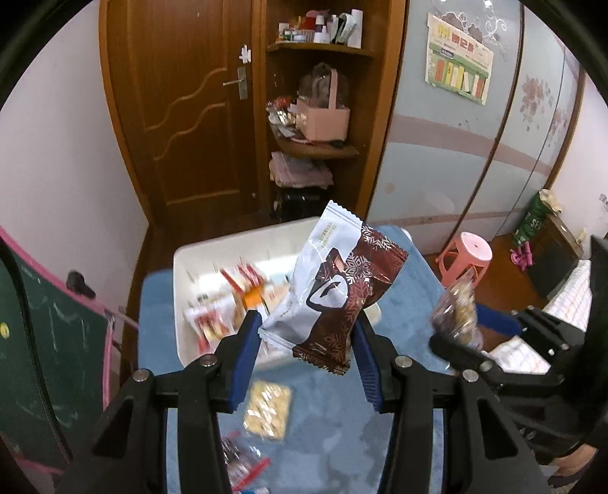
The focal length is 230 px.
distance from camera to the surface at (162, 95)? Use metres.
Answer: 0.858m
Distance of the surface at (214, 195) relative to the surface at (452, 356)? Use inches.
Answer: 61.8in
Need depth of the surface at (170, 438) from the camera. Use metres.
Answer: 0.252m
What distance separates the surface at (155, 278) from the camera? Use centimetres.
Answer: 45.6cm
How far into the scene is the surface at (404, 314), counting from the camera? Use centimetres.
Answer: 43.0cm
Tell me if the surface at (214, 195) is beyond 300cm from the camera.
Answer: no
